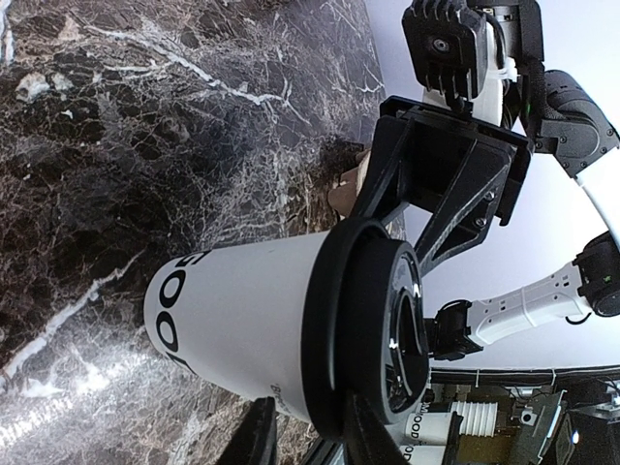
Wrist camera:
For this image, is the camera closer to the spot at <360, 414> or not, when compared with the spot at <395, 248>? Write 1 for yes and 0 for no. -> 1
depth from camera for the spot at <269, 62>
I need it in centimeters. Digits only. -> 26.1
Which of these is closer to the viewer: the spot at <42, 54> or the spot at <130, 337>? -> spot at <42, 54>
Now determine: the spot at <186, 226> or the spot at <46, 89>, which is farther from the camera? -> spot at <186, 226>
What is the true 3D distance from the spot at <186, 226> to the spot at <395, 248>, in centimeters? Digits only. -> 12.5
